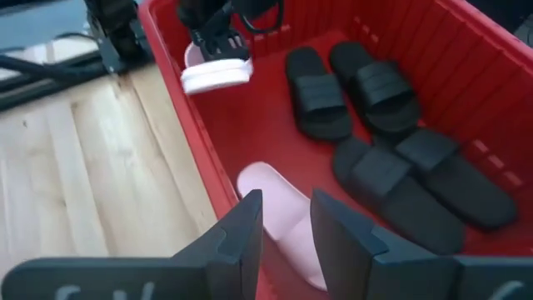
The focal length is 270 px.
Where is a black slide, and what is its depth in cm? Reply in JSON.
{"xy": [322, 117], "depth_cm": 49.9}
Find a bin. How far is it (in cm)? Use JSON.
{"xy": [465, 62], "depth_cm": 40.7}
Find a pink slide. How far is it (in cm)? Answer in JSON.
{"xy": [286, 203], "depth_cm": 43.2}
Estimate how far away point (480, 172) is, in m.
0.44
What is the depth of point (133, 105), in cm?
57.9
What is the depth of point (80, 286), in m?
0.04
